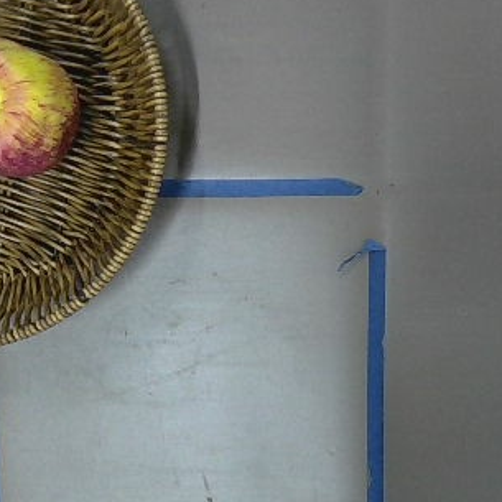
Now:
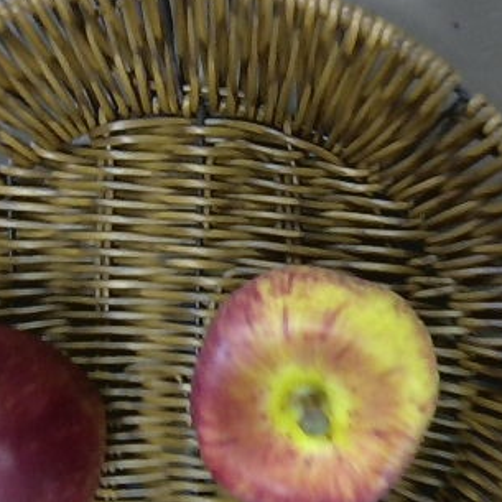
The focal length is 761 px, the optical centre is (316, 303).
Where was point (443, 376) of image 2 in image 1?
[109, 137]
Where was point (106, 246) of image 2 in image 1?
out of view
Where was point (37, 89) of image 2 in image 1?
out of view
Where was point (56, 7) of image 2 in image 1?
out of view
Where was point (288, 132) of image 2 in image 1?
out of view
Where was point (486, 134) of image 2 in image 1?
out of view
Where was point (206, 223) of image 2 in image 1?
out of view
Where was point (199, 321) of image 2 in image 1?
out of view
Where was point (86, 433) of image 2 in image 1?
out of view
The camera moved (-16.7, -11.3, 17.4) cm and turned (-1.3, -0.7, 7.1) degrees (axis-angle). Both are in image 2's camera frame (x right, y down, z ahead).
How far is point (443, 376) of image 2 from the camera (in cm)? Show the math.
Same point in image 1: (109, 137)
Lens distortion: small
With the camera's turn undone = (109, 137) rotated by (1.3, 0.7, -7.1) degrees = (98, 146)
Parallax in x = 98 - 443 = -345 px
Pixels from centre = 98 - 316 = -218 px
Depth = (focal length * move right - pixels from centre * move ahead) / parallax = (761 * (-16.7) - (-218) * 17.4) / (-345) = (-12708.7 - (-3793.2)) / (-345) = -8915.5 / (-345) = 25.8 cm
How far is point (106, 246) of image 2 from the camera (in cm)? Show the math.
Same point in image 1: out of view, so can't triangulate
Depth by eye ≈ 24.9 cm
